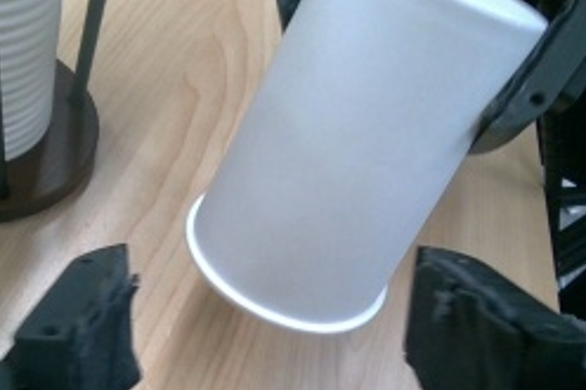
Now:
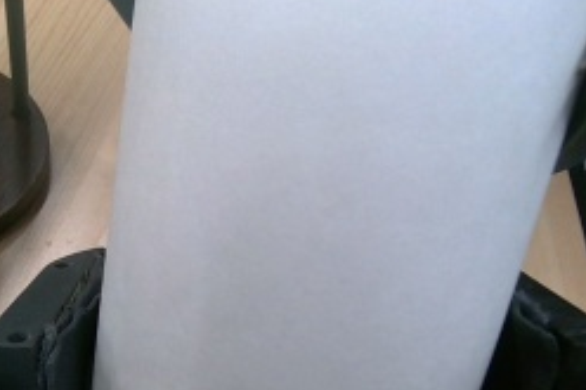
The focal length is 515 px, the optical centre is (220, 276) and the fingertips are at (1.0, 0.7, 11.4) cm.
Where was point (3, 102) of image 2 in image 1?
[61, 89]
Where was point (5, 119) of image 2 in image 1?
[61, 104]
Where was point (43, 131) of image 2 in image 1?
[95, 120]
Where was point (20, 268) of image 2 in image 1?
[60, 243]
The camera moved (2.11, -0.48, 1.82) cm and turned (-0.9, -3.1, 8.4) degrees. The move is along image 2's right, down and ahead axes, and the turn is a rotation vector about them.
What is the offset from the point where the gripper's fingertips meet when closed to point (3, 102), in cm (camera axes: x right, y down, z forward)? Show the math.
In image 1: (61, 89)
Lens distortion: small
With the camera's turn undone = (61, 89) rotated by (0.9, 3.1, -8.4) degrees = (64, 106)
Disparity in x = 64 - 3 = 61 px
Pixels from centre = 64 - 220 = -156 px
Depth = (focal length * move right - pixels from centre * move ahead) / disparity = (515 * 2.11 - (-156) * 1.82) / 61 = (1086.65 - (-283.92)) / 61 = 1370.57 / 61 = 22.5 cm
Right of the camera = (x - centre x) * depth / focal length = (3 - 220) * 22.5 / 515 = -9.5 cm
Down from the camera = (y - centre y) * depth / focal length = (102 - 276) * 22.5 / 515 = -7.6 cm
From the fingertips = (right, down, depth) - fingertips = (-9.5, -7.6, 22.5) - (1.0, 0.7, 11.4) = (-10.5, -8.3, 11.1) cm
Between the fingers? no
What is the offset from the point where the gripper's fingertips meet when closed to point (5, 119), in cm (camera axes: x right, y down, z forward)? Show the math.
In image 1: (61, 104)
Lens distortion: small
With the camera's turn undone = (61, 104) rotated by (0.9, 3.1, -8.4) degrees = (67, 121)
Disparity in x = 67 - 5 = 62 px
Pixels from centre = 67 - 220 = -153 px
Depth = (focal length * move right - pixels from centre * move ahead) / disparity = (515 * 2.11 - (-153) * 1.82) / 62 = (1086.65 - (-278.46)) / 62 = 1365.11 / 62 = 22.0 cm
Right of the camera = (x - centre x) * depth / focal length = (5 - 220) * 22.0 / 515 = -9.2 cm
Down from the camera = (y - centre y) * depth / focal length = (119 - 276) * 22.0 / 515 = -6.7 cm
From the fingertips = (right, down, depth) - fingertips = (-9.2, -6.7, 22.0) - (1.0, 0.7, 11.4) = (-10.2, -7.4, 10.6) cm
Between the fingers? no
